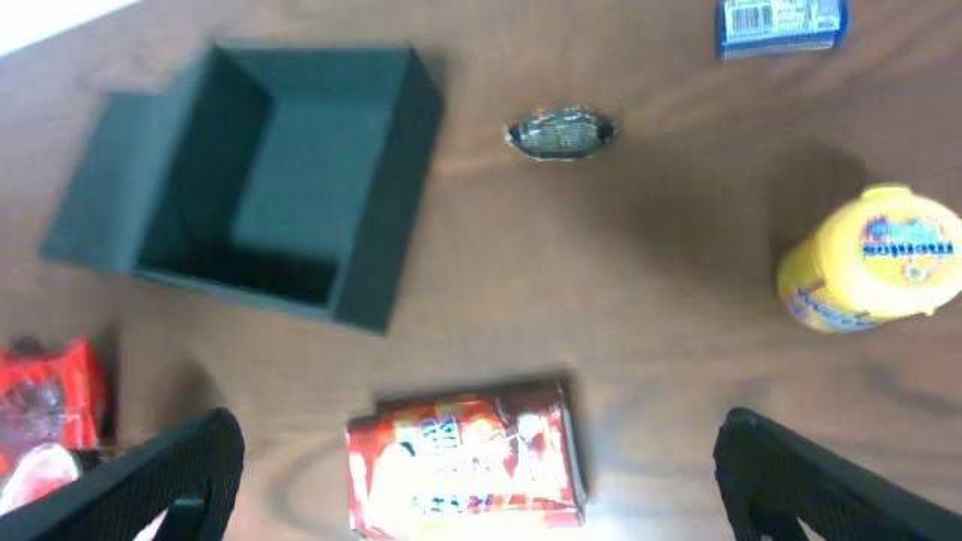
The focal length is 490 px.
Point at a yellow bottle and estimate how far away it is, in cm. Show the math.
Location: (872, 259)
Endpoints: (856, 197), (884, 322)
Apparent size = √((884 − 856)² + (322 − 197)²) = 128 px
Real size ≈ 6.0 cm
Depth = focal length × real size ÷ apparent size = 490 × 6.0 ÷ 128 = 23.0 cm
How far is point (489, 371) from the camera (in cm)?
34.5
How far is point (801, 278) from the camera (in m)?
0.26
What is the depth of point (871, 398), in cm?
27.8
